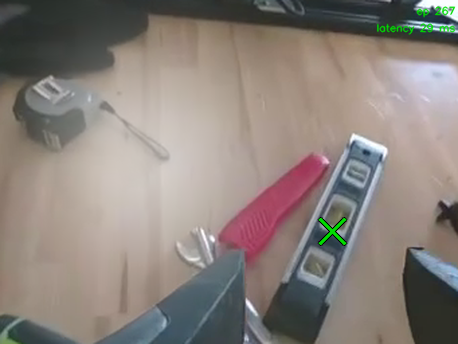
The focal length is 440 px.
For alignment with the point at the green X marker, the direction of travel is right.
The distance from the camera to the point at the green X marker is 14.1 in.
